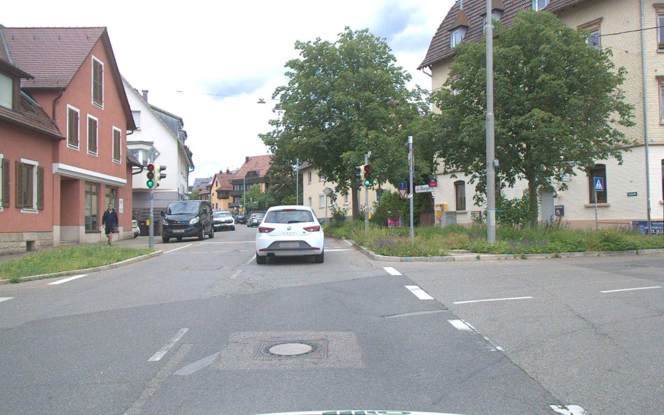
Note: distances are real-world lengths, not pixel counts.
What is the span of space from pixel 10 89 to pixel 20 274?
978 centimetres

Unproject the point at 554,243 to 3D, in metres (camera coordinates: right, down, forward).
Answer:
(6.36, 1.09, 16.36)

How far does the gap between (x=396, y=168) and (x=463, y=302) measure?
19.1 meters

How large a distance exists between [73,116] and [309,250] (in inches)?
586

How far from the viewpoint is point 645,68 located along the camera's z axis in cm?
2624

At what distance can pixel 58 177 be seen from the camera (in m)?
22.2

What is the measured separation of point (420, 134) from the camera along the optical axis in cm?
2183

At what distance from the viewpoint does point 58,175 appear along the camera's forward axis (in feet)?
72.8

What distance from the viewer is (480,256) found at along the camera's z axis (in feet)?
49.3

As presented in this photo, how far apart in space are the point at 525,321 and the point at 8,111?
18703 mm

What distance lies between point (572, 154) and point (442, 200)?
62.8ft

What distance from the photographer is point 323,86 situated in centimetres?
2862

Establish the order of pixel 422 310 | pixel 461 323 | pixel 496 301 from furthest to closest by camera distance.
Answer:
pixel 496 301 > pixel 422 310 > pixel 461 323

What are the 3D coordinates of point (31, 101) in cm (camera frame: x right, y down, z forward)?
(-1157, -370, 2110)

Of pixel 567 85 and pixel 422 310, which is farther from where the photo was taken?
pixel 567 85

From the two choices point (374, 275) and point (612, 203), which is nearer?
point (374, 275)

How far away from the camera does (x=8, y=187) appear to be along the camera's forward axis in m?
18.7

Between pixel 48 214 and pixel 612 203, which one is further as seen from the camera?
pixel 612 203

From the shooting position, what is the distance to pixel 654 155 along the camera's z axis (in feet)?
86.0

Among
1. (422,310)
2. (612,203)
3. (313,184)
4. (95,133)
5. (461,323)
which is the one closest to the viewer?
(461,323)

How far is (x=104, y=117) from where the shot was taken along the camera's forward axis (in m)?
26.4

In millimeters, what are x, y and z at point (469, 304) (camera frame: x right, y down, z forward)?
(1923, 1401, 8145)

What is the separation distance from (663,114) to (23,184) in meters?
27.6
